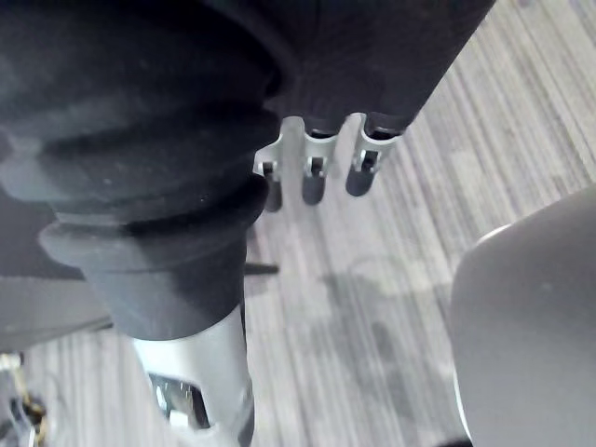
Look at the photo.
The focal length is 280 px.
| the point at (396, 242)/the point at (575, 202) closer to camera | the point at (575, 202) |
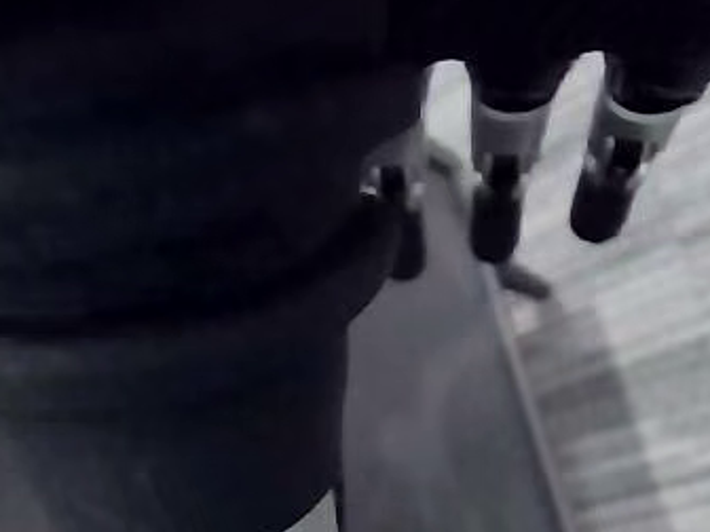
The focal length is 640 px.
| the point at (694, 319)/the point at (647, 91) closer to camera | the point at (647, 91) |
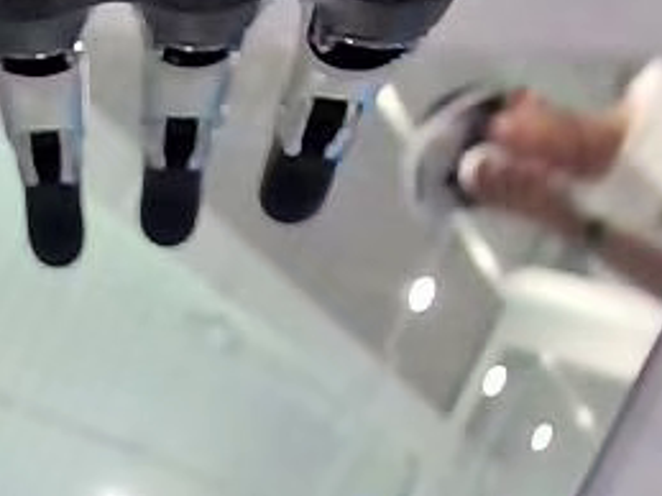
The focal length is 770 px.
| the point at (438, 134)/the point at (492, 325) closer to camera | the point at (492, 325) |
